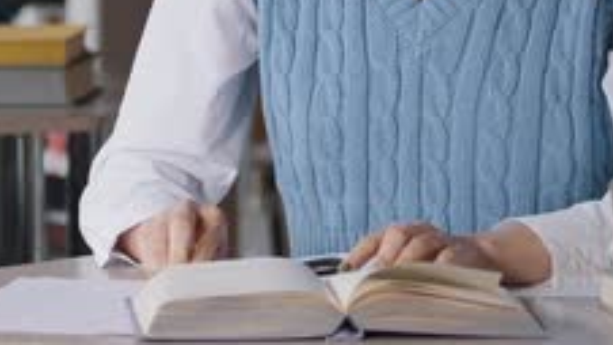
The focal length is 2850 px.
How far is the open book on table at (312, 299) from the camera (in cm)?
223.6
